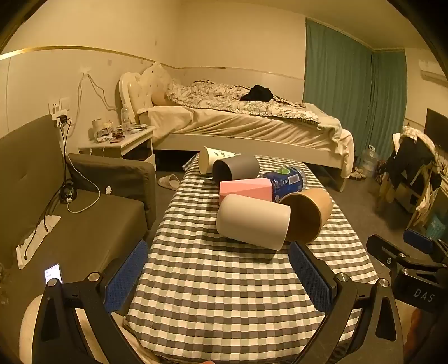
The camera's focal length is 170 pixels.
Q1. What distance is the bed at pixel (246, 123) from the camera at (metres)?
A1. 1.223

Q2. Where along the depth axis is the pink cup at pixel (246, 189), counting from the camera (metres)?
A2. 0.298

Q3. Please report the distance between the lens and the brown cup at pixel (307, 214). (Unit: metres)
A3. 0.294

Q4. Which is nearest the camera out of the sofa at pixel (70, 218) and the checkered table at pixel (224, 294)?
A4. checkered table

